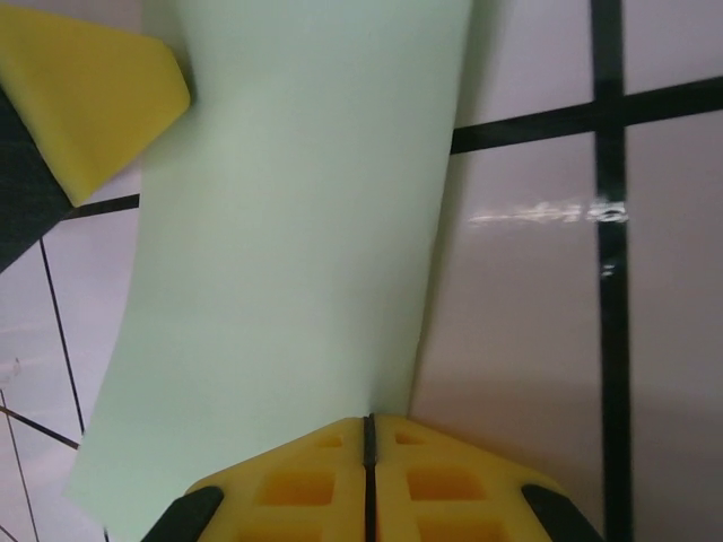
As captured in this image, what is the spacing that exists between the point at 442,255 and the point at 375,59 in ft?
0.120

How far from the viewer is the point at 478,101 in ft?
0.230

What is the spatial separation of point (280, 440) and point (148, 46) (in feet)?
0.319

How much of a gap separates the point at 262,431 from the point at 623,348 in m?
0.089

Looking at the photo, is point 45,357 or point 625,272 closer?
point 625,272

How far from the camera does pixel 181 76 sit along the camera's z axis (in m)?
0.103

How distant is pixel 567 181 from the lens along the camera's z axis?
0.065 metres

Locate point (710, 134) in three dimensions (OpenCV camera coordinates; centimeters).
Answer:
(4.3, -1.8, 5.5)

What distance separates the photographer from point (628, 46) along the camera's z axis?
0.058m

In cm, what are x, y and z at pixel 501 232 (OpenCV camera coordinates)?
(2.3, -0.7, 7.2)

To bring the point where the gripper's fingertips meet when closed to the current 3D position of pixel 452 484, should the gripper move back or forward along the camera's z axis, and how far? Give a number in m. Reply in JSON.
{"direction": "back", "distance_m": 0.022}

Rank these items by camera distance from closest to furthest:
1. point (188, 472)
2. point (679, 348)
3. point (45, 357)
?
point (679, 348) < point (188, 472) < point (45, 357)

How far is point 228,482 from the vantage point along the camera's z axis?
0.065m

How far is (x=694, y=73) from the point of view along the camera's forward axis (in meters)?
0.055

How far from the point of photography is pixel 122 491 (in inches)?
7.00

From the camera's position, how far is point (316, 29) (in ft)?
0.273

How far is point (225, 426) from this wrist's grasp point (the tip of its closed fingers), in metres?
0.055

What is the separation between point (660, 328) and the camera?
62 millimetres

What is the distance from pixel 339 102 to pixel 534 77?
0.035m

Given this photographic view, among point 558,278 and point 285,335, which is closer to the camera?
point 558,278

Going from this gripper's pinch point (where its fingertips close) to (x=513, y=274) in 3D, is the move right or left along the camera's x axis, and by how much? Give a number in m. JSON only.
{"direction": "right", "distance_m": 0.023}

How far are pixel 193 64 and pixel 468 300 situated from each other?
0.084m

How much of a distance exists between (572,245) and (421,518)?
0.044 m

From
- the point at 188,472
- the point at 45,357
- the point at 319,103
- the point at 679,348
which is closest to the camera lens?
the point at 679,348

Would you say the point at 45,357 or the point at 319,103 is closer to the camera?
the point at 319,103

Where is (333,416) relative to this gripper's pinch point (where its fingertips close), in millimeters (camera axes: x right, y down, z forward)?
(-8, -2, 9)

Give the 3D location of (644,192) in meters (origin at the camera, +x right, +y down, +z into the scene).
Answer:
(0.039, -0.011, 0.060)
